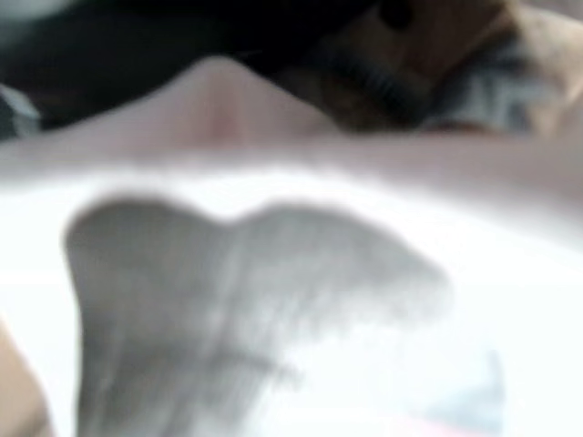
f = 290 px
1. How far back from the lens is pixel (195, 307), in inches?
about 2.9 in
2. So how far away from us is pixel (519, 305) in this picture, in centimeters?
about 7.1 cm
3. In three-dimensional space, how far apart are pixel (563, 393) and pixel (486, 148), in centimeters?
about 6.8 cm
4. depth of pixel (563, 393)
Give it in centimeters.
about 7.4 cm
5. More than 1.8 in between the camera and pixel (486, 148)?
yes
